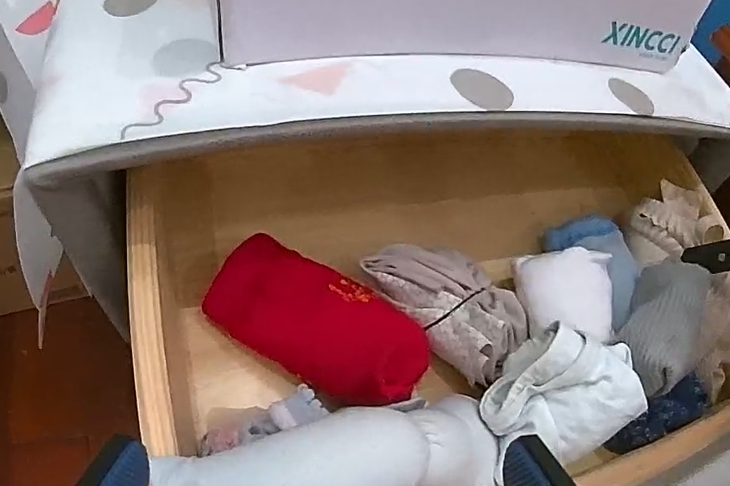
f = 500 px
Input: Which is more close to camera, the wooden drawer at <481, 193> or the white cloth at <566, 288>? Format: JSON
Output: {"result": "white cloth"}
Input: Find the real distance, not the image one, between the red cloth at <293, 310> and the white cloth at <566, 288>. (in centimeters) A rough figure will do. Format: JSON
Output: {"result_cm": 16}
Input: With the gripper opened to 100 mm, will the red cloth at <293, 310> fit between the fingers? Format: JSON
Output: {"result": true}
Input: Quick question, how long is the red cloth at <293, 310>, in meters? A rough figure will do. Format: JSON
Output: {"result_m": 0.12}
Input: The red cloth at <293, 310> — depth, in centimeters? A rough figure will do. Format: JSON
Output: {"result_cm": 26}
